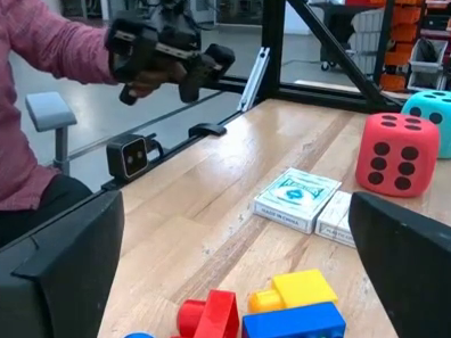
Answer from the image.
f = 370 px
Which direction, right or left as seen in the image, should the red die at (400, 140) be nudged to get it closer to the blue brick at (290, 328)?
Answer: left
Going left to right through the image, is the red die at (400, 140) the first of the blue brick at (290, 328) and the red die at (400, 140) you would count?
Answer: no
